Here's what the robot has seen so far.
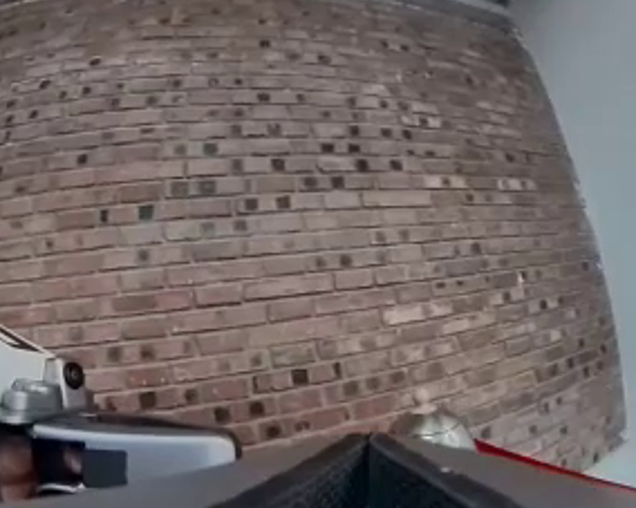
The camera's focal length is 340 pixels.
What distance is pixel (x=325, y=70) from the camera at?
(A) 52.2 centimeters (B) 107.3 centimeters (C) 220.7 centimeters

B

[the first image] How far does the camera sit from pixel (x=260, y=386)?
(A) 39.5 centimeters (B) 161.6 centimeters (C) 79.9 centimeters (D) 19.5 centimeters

C

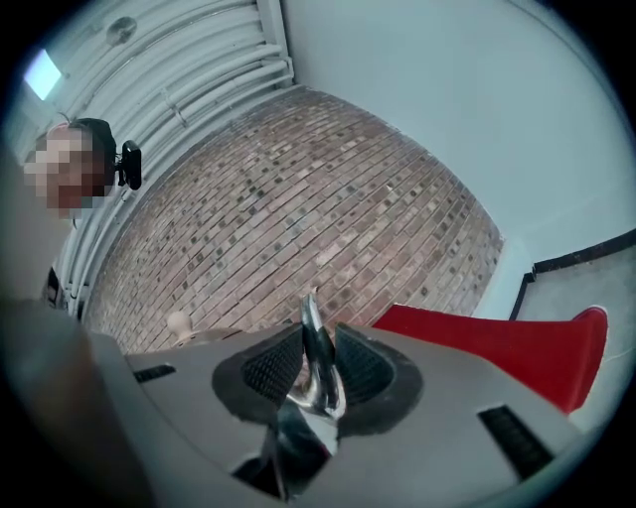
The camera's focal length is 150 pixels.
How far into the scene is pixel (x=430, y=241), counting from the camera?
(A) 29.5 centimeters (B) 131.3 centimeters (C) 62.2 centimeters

C

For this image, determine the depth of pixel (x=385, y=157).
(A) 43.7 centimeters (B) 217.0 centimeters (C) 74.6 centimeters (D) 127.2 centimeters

C

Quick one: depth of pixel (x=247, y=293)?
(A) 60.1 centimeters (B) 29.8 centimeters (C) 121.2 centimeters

A

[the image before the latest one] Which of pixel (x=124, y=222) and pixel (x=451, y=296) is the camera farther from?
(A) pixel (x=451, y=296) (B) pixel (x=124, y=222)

A

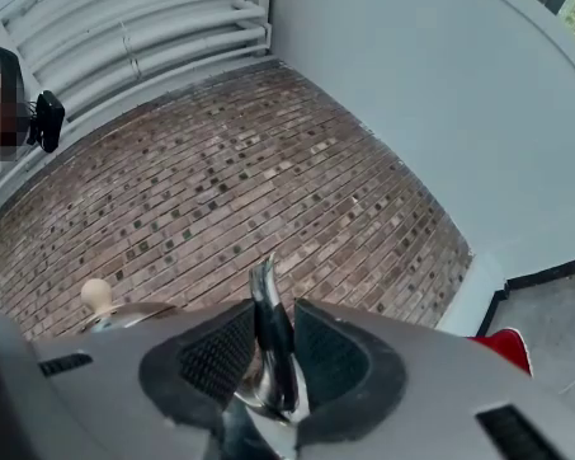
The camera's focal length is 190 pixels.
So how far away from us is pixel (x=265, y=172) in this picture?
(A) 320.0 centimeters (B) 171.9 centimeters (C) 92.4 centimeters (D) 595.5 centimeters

C

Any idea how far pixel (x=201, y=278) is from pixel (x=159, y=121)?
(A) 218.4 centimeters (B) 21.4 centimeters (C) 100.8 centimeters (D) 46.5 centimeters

C

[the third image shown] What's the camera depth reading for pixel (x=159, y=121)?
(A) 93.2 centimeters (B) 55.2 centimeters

A

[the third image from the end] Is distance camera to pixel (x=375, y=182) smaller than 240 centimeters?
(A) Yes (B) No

A

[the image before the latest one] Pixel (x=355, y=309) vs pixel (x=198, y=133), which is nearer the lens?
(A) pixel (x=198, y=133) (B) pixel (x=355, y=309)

B

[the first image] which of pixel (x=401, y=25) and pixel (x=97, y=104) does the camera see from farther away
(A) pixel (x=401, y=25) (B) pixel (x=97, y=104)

A

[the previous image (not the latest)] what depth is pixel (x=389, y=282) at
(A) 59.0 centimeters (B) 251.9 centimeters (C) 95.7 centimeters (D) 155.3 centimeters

A

